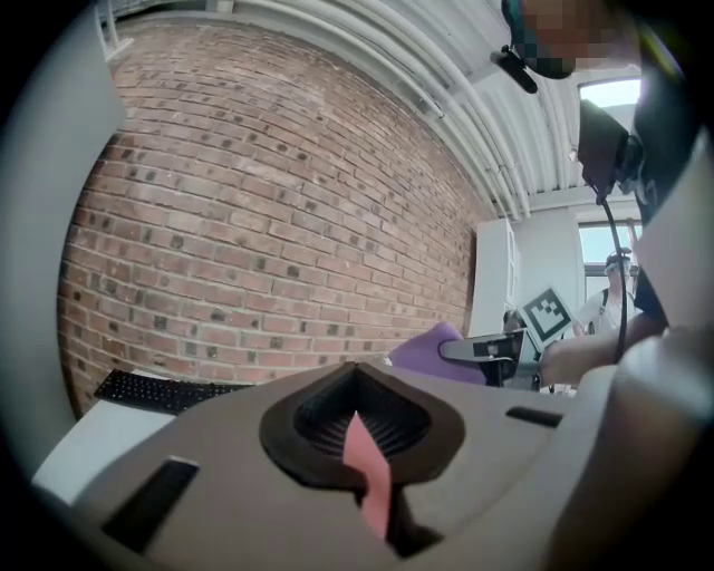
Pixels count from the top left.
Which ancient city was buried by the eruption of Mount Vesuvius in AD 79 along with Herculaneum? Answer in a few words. Pompeii
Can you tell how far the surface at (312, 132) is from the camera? 53.3cm.
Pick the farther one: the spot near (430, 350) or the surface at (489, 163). The surface at (489, 163).
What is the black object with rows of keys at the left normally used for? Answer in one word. Typing
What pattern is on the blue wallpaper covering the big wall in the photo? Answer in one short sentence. There is no blue wallpaper; the big wall is reddish brick.
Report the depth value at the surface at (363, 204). 67.2cm.
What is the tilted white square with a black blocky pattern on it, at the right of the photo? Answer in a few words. A fiducial marker
